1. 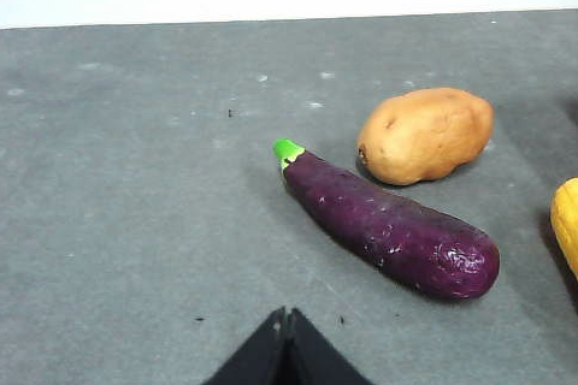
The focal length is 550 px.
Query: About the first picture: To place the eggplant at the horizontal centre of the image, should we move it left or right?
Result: left
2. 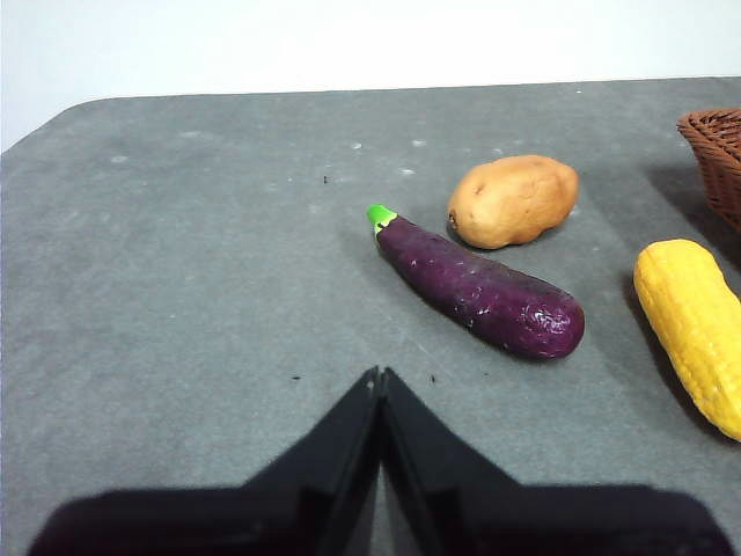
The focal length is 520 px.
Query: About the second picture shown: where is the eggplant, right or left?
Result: right
